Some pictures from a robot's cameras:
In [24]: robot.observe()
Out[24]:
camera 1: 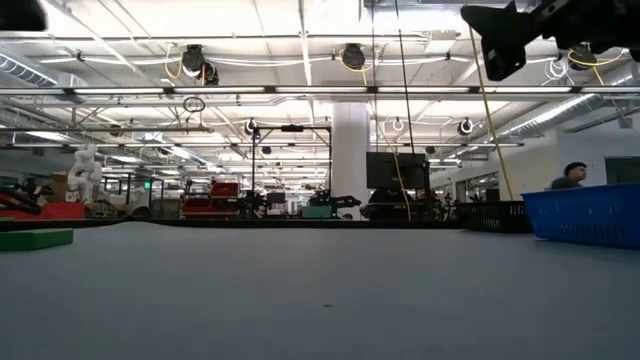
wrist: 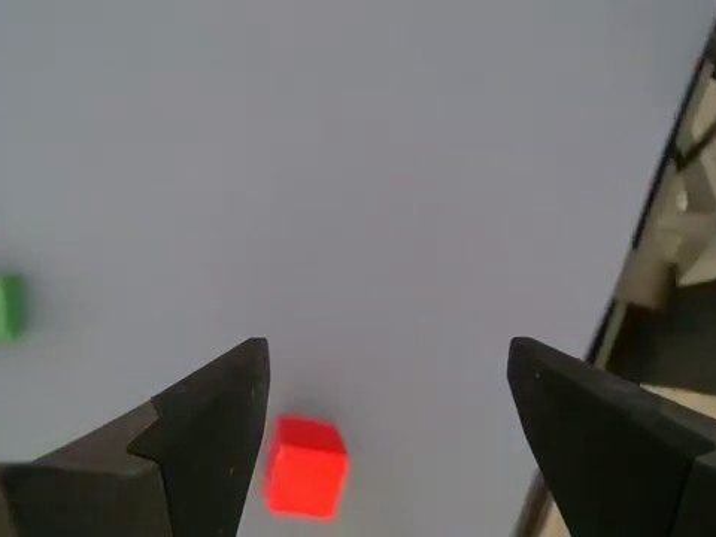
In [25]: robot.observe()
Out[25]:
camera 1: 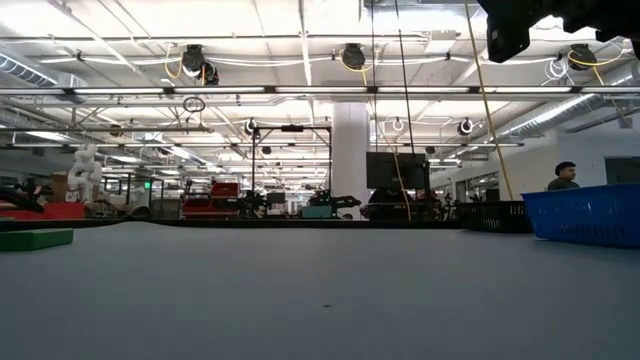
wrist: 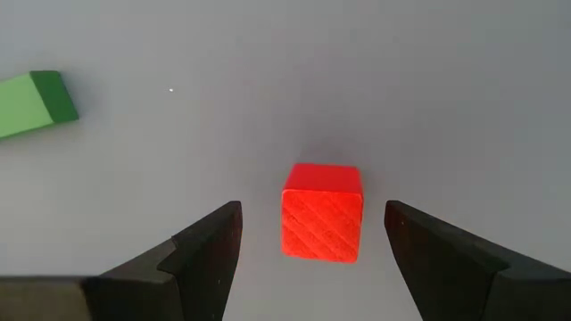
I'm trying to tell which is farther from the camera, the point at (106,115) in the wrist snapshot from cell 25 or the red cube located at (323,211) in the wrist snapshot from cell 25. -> The point at (106,115) in the wrist snapshot from cell 25.
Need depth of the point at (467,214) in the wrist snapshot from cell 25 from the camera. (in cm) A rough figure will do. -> About 13 cm.
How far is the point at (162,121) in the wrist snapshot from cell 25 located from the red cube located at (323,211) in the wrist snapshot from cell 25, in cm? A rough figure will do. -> About 9 cm.
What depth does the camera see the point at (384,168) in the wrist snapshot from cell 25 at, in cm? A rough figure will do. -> About 13 cm.
